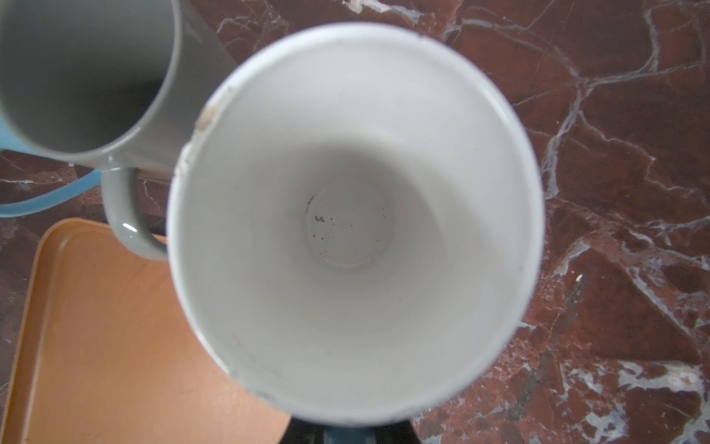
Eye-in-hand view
In the real scene, the point at (x=560, y=80) and the point at (x=464, y=396) are separated by 8.9 inches, point to point.
The point at (x=136, y=275) is at a depth of 8.1 inches.
Looking at the point at (x=613, y=418) and the point at (x=470, y=157), the one further back is the point at (x=613, y=418).
The estimated distance from the point at (x=87, y=180) to the point at (x=613, y=418) is 15.8 inches.
Seen from the camera, the point at (x=560, y=80) lies at a depth of 7.1 inches.
From where the picture was taken, the point at (x=208, y=378) is about 7.7 inches away.
Measured from the camera, the point at (x=464, y=396) is 7.1 inches away.
